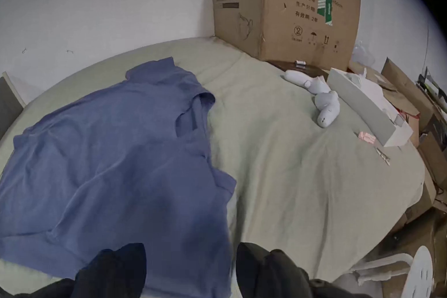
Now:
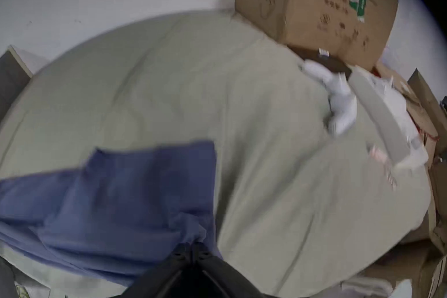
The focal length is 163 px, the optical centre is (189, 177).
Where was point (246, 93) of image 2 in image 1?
[241, 102]
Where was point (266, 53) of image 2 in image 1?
[251, 68]
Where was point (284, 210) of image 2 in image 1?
[300, 194]
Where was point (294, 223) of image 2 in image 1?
[312, 205]
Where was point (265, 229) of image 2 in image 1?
[288, 214]
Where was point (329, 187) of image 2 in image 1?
[333, 169]
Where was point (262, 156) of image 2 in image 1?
[268, 152]
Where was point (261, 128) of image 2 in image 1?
[261, 129]
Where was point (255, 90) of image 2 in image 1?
[248, 99]
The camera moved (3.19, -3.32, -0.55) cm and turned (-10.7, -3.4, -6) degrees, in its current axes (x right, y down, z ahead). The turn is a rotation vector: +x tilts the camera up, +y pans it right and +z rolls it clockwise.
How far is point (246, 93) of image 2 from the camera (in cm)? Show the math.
Match in image 1: (241, 102)
Lens distortion: too large to triangulate
Estimated depth ≈ 24.4 cm
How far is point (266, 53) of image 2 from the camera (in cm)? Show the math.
Match in image 1: (251, 68)
Lens distortion: too large to triangulate
Estimated depth ≈ 29.9 cm
